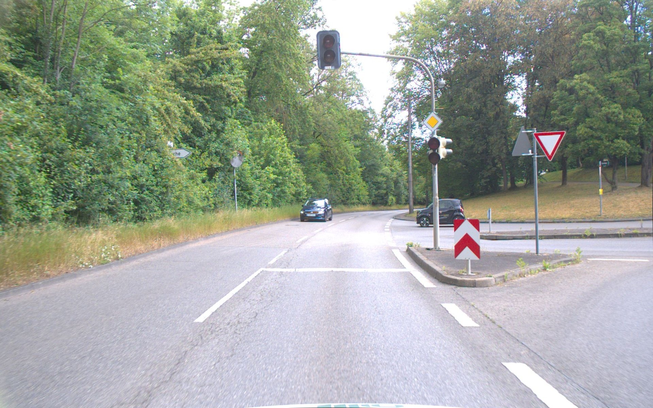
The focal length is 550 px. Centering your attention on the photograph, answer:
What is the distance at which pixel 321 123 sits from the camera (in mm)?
56087

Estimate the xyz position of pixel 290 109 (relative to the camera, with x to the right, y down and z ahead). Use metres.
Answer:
(-3.69, -7.70, 48.80)

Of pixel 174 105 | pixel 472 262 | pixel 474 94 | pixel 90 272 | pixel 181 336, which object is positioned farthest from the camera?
pixel 474 94

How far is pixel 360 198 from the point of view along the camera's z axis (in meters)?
79.5

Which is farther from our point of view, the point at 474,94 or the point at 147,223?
the point at 474,94

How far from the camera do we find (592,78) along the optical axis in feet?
117

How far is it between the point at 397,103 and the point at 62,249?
153 feet

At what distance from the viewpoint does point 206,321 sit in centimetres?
710

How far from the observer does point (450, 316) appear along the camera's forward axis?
24.6ft

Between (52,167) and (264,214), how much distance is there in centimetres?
1917

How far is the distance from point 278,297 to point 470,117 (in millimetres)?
43996

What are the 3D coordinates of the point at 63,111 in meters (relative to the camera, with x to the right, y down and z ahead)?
(-7.25, -2.29, 14.84)

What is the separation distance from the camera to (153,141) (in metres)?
17.8

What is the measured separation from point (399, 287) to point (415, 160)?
4356 centimetres

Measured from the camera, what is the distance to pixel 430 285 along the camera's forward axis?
33.2ft

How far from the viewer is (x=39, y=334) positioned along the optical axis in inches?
247

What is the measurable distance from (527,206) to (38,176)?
3262cm

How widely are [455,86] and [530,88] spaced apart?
7.06m

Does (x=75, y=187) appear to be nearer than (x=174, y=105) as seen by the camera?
Yes

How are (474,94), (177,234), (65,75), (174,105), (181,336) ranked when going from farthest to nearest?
1. (474,94)
2. (174,105)
3. (65,75)
4. (177,234)
5. (181,336)

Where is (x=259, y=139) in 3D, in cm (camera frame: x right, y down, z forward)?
(-511, -414, 3884)

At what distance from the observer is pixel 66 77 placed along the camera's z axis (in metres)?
18.3

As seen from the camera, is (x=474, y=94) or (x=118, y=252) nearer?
(x=118, y=252)
